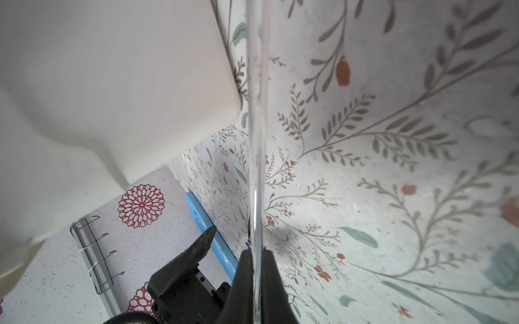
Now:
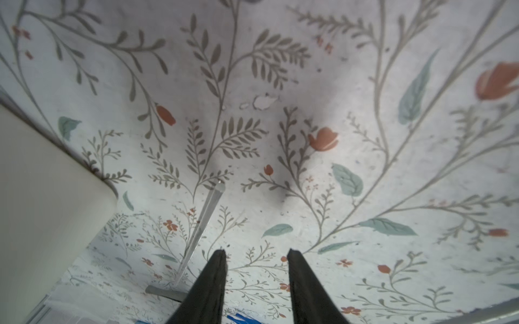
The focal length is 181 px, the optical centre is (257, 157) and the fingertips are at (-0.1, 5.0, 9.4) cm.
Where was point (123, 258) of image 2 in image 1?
[210, 151]
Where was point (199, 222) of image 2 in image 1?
[289, 174]
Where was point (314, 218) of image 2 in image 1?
[413, 260]
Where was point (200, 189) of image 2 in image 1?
[315, 154]
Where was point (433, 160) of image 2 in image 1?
out of view
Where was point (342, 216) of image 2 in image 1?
[452, 285]
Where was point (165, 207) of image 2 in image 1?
[271, 144]
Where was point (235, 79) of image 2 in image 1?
[473, 84]
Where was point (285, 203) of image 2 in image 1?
[393, 225]
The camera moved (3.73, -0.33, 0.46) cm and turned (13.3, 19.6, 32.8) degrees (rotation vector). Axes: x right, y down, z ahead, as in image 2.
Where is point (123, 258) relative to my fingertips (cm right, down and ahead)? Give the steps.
Match in image 1: (210, 151)
Lens distortion: small
Without the rotation = (210, 151) rotated by (-13.3, -19.6, -32.8) degrees = (153, 246)
Disparity in x = 153 − 123 = 30 px
Pixels from centre = 153 − 257 = -104 px
Depth = (focal length × move right − pixels from centre × move ahead) / disparity = (181 × 3.73 − (-104) × 0.46) / 30 = (675.13 − (-47.84)) / 30 = 722.97 / 30 = 24.1 cm
Right of the camera ≈ -18.0 cm
Down from the camera ≈ 12.6 cm
From the fingertips = (right, down, depth) − fingertips = (-18.0, 12.6, 24.1) − (-0.1, 5.0, 9.4) = (-17.9, 7.6, 14.7) cm
Is that point where the fingertips would close? no
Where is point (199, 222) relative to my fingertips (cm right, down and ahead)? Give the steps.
Match in image 1: (289, 174)
Lens distortion: small
Without the rotation = (289, 174) rotated by (-13.3, -19.6, -32.8) degrees = (246, 212)
Disparity in x = 246 − 199 = 47 px
Pixels from centre = 246 − 257 = -11 px
Depth = (focal length × move right − pixels from centre × move ahead) / disparity = (181 × 3.73 − (-11) × 0.46) / 47 = (675.13 − (-5.06)) / 47 = 680.19 / 47 = 14.5 cm
Right of the camera ≈ -4.7 cm
Down from the camera ≈ 4.9 cm
From the fingertips = (right, down, depth) − fingertips = (-4.7, 4.9, 14.5) − (-0.1, 5.0, 9.4) = (-4.6, -0.1, 5.1) cm
Is that point where the fingertips would close? no
